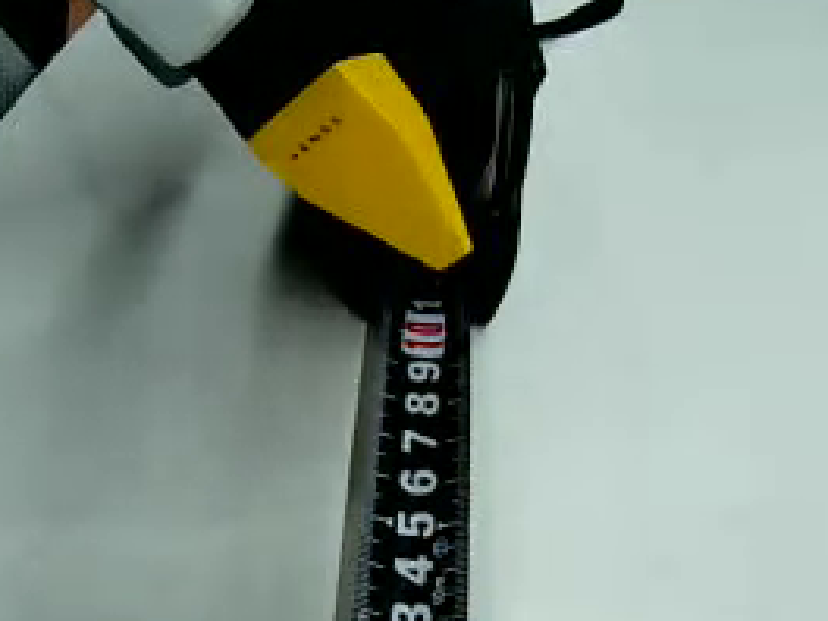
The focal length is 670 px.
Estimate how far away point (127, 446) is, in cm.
16.3
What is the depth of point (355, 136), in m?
0.125
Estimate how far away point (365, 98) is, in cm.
12.0
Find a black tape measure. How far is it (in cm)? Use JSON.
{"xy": [409, 613], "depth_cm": 11.8}
